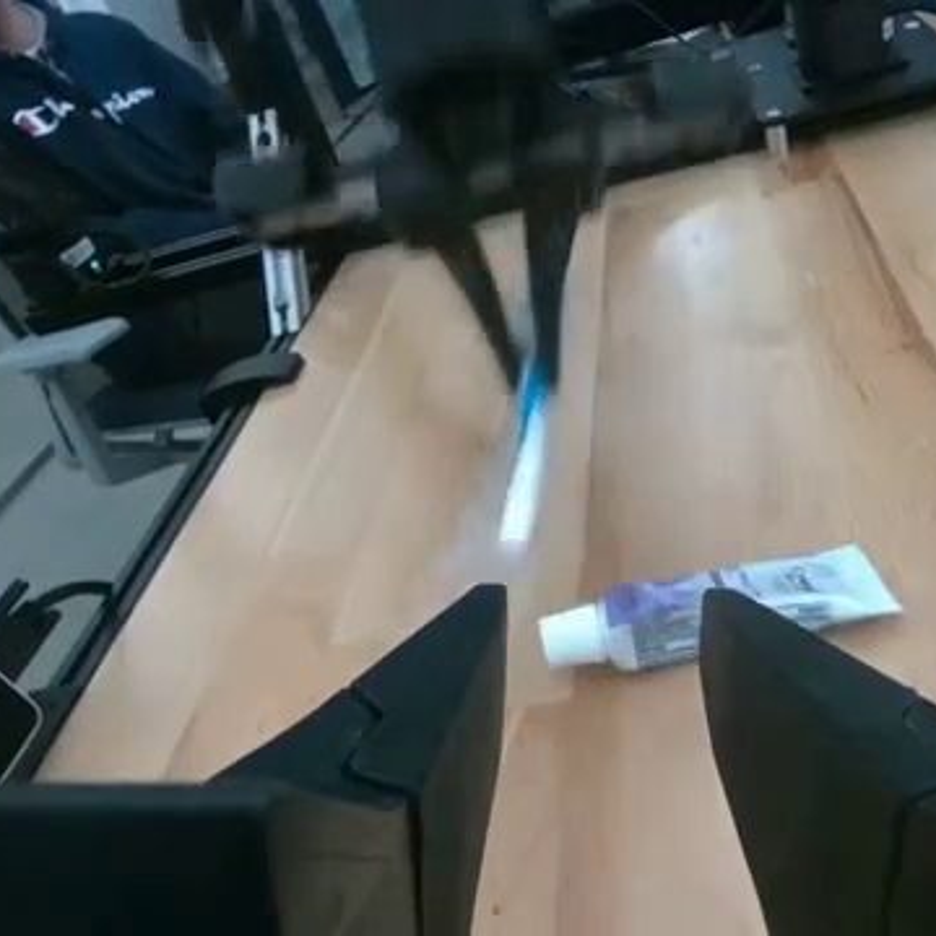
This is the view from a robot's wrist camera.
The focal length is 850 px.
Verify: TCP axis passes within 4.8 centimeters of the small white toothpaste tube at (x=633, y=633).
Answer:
no
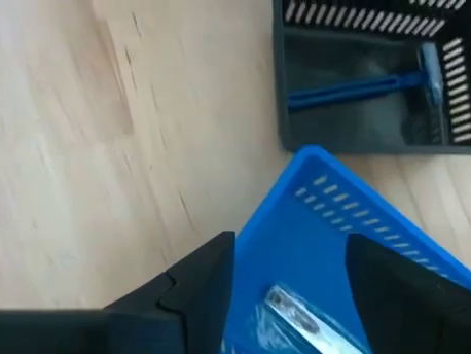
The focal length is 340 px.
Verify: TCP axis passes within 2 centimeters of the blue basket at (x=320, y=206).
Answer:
no
